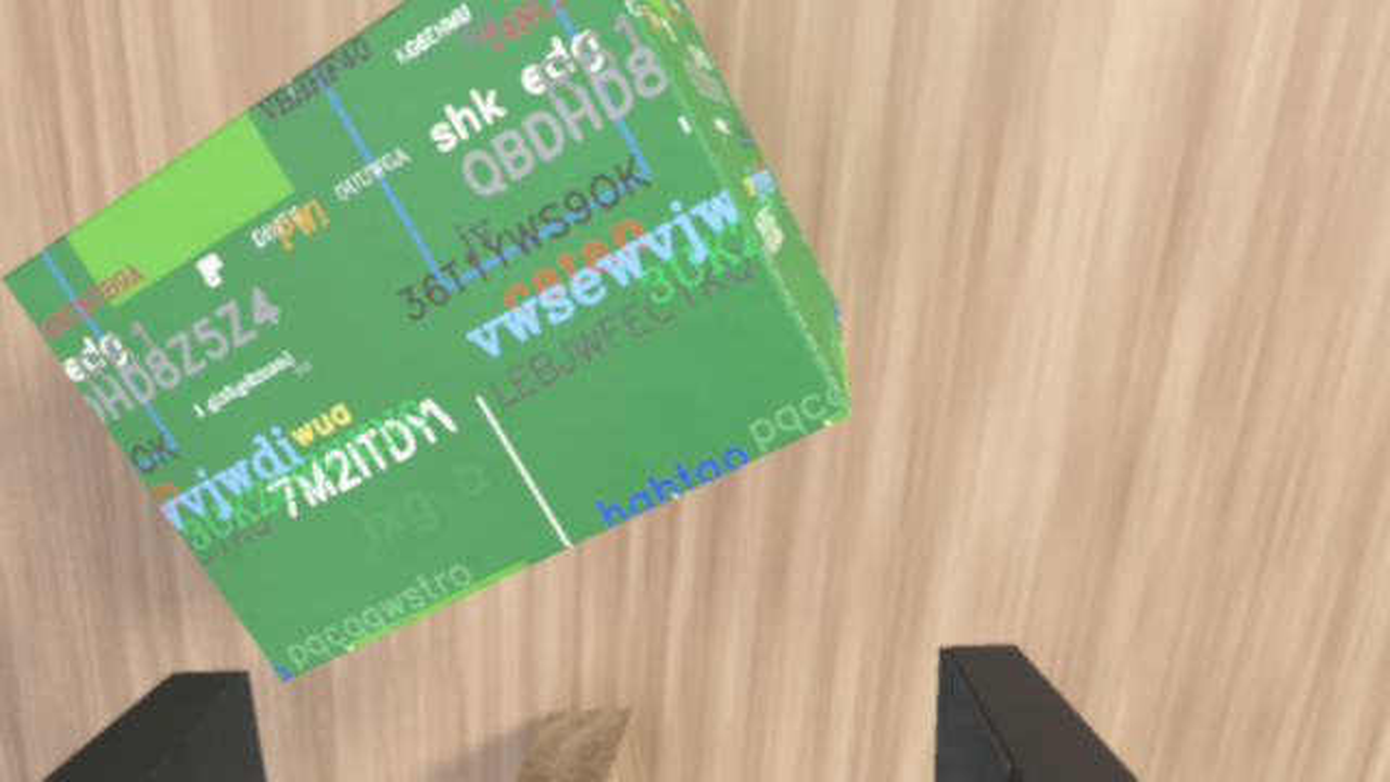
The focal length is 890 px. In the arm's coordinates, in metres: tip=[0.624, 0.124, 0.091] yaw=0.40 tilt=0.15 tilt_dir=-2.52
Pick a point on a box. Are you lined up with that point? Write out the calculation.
Box: pixel (444, 311)
Where the gripper would land: (726, 398)
Gap right in the image ≈ -0.028 m
Gap up in the image ≈ 0.036 m
Image right, in the arm's axes = (cos(yaw), sin(yaw)) = (cos(0.40), sin(0.40)) = (0.921, 0.389)
Image up, in the arm's axes = (-sin(yaw), cos(yaw)) = (-0.389, 0.921)
Move = gap right × image right + gap up × image up = -0.028 × (0.921, 0.389) + 0.036 × (-0.389, 0.921) = (-0.040, 0.022) m
Target = tip + move = (0.624, 0.124) + (-0.040, 0.022) = (0.584, 0.146) m
Length of the move = √((-0.040)² + 0.022²) = 0.046 m
Lined up (within 0.02 m)? 0.046 ≥ 0.02, so no
